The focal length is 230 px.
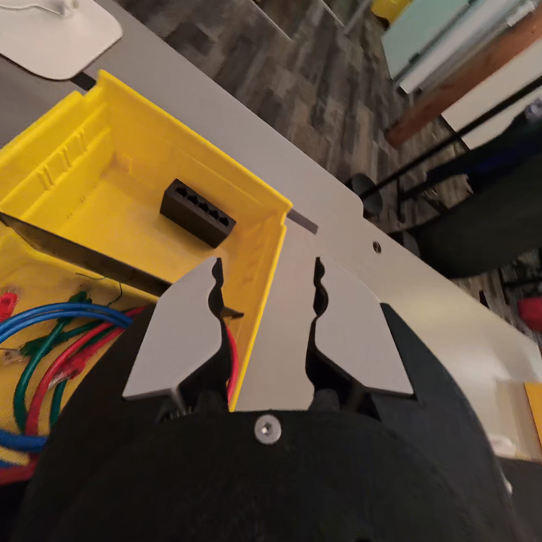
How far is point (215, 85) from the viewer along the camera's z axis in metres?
0.405

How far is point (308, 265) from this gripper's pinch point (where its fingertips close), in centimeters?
26.9

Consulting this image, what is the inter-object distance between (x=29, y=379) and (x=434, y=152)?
75.57 inches

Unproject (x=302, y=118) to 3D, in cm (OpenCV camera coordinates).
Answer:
(24.6, -119.1, 177.8)

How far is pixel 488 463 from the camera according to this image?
0.158 ft

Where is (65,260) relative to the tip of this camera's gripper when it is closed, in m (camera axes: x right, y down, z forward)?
(-0.199, -0.003, 0.077)

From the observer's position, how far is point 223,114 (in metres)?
0.396

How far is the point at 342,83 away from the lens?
91.24 inches

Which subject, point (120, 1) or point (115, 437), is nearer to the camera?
point (115, 437)

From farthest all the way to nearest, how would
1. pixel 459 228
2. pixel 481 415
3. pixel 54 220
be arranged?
pixel 459 228
pixel 481 415
pixel 54 220

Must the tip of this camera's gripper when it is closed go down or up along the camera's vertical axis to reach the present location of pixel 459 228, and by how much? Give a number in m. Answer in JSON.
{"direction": "up", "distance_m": 0.157}

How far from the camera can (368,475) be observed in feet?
0.142

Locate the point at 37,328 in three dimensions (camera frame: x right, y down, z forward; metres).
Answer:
(-0.210, 0.052, 0.204)

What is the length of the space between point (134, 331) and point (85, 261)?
17.7 centimetres

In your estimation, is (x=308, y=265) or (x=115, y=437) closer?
(x=115, y=437)

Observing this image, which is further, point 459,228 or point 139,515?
point 459,228

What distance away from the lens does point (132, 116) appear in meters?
0.219

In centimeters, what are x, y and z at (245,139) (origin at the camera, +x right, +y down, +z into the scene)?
(-4.5, -23.6, 40.8)

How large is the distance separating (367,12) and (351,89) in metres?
2.330

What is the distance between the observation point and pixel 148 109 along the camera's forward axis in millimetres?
211

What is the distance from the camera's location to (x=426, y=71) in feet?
9.511

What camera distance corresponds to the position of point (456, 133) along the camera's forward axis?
1312 millimetres

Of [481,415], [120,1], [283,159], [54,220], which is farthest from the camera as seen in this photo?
[120,1]

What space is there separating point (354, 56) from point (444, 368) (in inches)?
148.61

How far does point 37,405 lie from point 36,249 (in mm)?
133

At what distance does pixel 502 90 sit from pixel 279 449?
5.370 metres

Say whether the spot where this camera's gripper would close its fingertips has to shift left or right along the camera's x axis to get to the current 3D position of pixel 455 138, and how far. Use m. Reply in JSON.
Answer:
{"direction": "right", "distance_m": 1.074}
